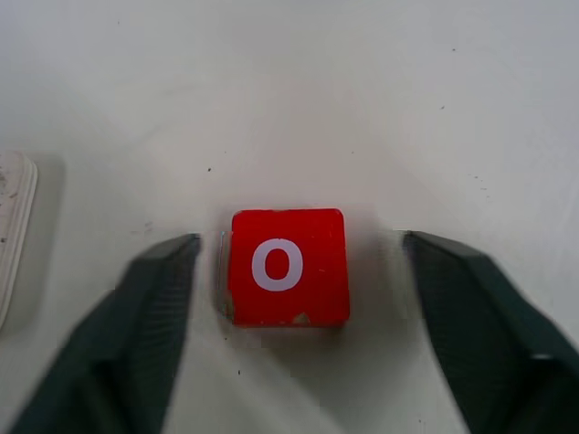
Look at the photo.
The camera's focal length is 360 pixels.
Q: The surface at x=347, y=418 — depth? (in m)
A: Approx. 0.092 m.
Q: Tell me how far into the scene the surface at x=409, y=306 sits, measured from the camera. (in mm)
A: Approx. 102 mm.
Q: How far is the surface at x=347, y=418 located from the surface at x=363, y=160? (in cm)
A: Approx. 7.6 cm.
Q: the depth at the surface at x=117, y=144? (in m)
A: Approx. 0.123 m.
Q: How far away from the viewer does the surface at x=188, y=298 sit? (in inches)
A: Approx. 3.4 in.
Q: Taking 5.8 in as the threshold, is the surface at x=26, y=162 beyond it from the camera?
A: No.
